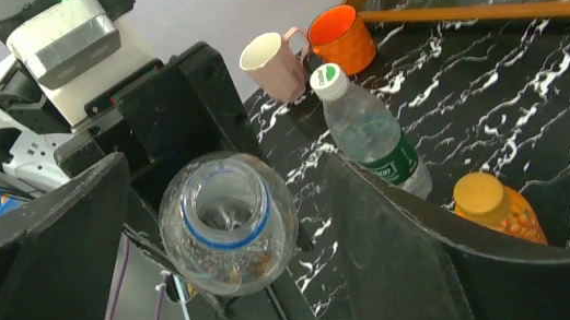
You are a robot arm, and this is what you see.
Is the cap at 329,82 found to the left or right of the bottle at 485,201 in this wrist-cam image?
A: left
B: right
A: left
Is advancing the gripper 9.9cm enough to take its fingertips past the cap at 329,82?
A: No
B: Yes
A: No
Which way, up or down in the image, would the bottle have to slide to end up at the cap at 329,82?
A: down
B: up
B: up
